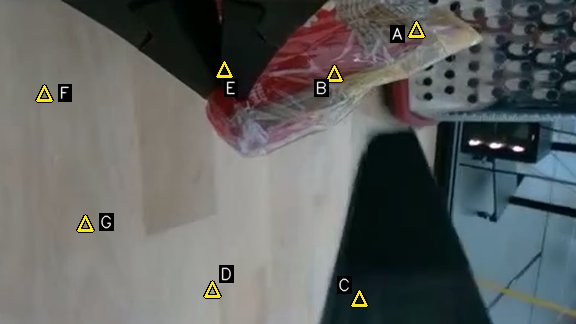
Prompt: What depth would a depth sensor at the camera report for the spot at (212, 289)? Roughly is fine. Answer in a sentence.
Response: In this image, the depth of the spot at (212, 289) is roughly 10 inches.

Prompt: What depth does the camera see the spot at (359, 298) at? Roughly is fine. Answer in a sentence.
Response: By my estimate, the spot at (359, 298) is 4 inches from the camera.

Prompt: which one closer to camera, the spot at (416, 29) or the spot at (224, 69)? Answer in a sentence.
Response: Weighing the spot at (416, 29) against the spot at (224, 69) for camera distance, the nearer is the spot at (224, 69).

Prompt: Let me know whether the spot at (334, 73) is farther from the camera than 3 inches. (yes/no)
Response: Yes.

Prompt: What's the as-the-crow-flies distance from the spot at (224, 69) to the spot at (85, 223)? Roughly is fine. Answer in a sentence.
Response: The spot at (224, 69) and the spot at (85, 223) sit about 6 inches from each other.

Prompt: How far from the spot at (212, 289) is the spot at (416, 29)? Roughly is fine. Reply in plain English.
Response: Straight-line distance, the spot at (416, 29) to the spot at (212, 289): 8 inches.

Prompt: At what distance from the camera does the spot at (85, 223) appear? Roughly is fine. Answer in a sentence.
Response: Seen from the camera, the spot at (85, 223) lies at a depth of 8 inches.

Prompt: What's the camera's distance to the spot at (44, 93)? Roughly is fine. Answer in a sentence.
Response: Looking through the camera, the spot at (44, 93) is about 7 inches away.

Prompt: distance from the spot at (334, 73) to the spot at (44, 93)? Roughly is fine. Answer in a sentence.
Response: As the crow flies, the spot at (334, 73) to the spot at (44, 93) is 5 inches.

